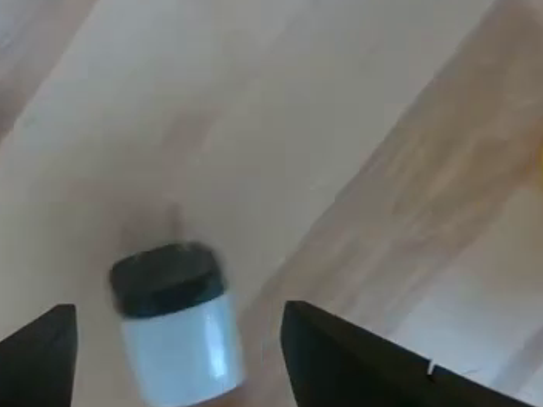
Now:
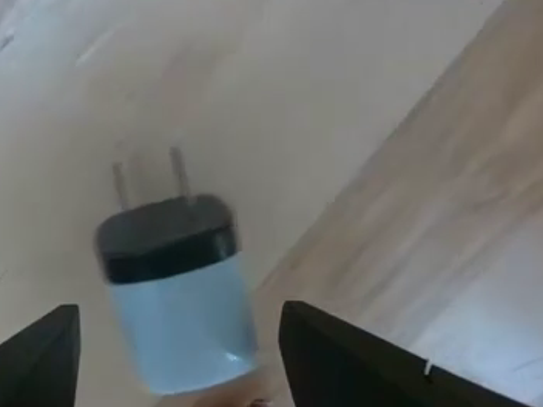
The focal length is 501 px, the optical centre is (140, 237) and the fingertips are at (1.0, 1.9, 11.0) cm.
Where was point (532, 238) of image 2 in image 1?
[460, 271]
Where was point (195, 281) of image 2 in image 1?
[190, 314]
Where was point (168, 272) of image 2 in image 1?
[171, 307]
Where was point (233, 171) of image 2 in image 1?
[220, 224]
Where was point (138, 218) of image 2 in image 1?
[143, 262]
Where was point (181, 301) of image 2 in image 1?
[179, 331]
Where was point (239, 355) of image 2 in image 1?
[225, 376]
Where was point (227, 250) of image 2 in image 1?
[217, 288]
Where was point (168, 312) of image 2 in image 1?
[169, 341]
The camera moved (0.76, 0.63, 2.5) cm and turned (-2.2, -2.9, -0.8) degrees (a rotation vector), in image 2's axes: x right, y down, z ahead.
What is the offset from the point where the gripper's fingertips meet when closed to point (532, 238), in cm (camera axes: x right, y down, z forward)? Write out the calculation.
In image 1: (460, 271)
Lens distortion: small
With the camera's turn undone = (460, 271) rotated by (2.2, 2.9, 0.8) degrees = (496, 257)
Parallax in x = 496 - 532 = -36 px
Pixels from centre = 496 - 140 = 356 px
Depth = (focal length * move right - pixels from centre * move ahead) / parallax = (501 * 0.76 - 356 * 2.5) / (-36) = (380.76 - 890) / (-36) = -509.24 / (-36) = 14.1 cm
Right of the camera ~ 11.2 cm
Down from the camera ~ 0.0 cm
Offset = (right, down, depth) - fingertips = (11.2, 0.0, 14.1) - (1.0, 1.9, 11.0) = (10.2, -1.9, 3.1) cm
Is that point where the fingertips would close? no
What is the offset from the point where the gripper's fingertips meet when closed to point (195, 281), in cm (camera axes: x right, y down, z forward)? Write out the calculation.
In image 1: (190, 314)
Lens distortion: small
With the camera's turn undone = (190, 314) rotated by (2.2, 2.9, 0.8) degrees = (214, 296)
Parallax in x = 214 - 195 = 19 px
Pixels from centre = 214 - 140 = 74 px
Depth = (focal length * move right - pixels from centre * move ahead) / parallax = (501 * 0.76 - 74 * 2.5) / 19 = (380.76 - 185) / 19 = 195.76 / 19 = 10.3 cm
Right of the camera = (x - centre x) * depth / focal length = (195 - 140) * 10.3 / 501 = 1.1 cm
Down from the camera = (y - centre y) * depth / focal length = (281 - 237) * 10.3 / 501 = 0.9 cm
Offset = (right, down, depth) - fingertips = (1.1, 0.9, 10.3) - (1.0, 1.9, 11.0) = (0.1, -1.0, -0.7) cm
Is that point where the fingertips would close? maybe
